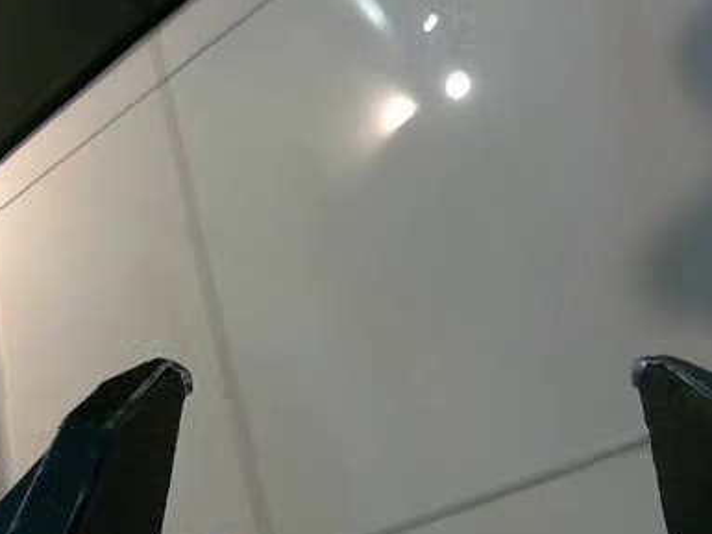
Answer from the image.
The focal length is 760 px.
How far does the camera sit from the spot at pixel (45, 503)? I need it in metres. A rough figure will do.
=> 0.07 m.
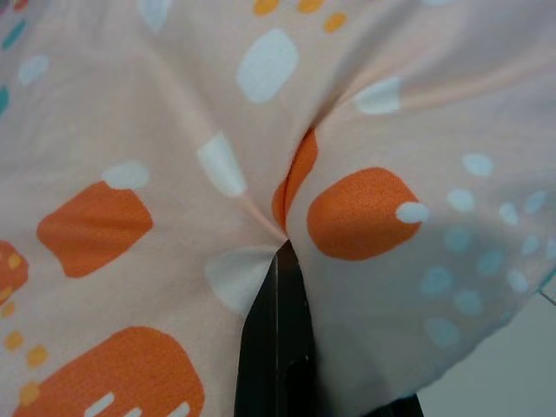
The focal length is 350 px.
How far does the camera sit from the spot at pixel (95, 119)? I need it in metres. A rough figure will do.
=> 0.12 m.
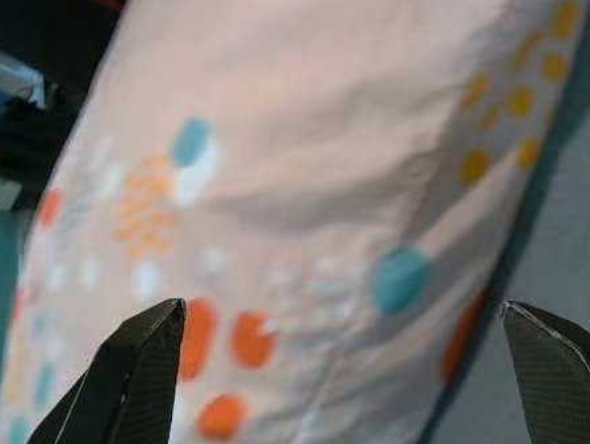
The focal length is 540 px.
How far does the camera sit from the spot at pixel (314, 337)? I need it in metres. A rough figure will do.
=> 0.20 m.
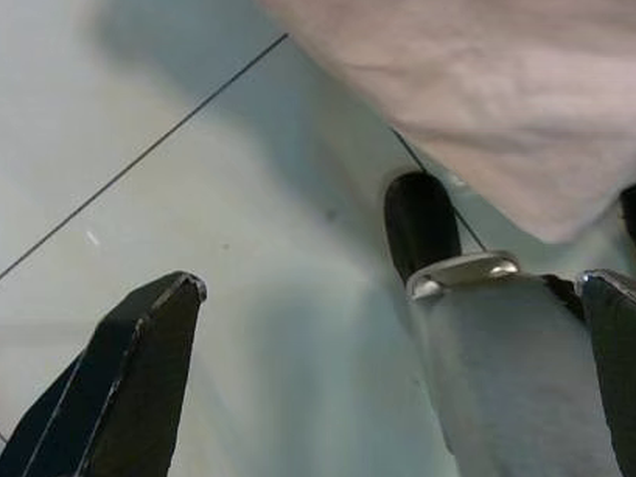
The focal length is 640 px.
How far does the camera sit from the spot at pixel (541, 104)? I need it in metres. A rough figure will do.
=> 0.20 m.
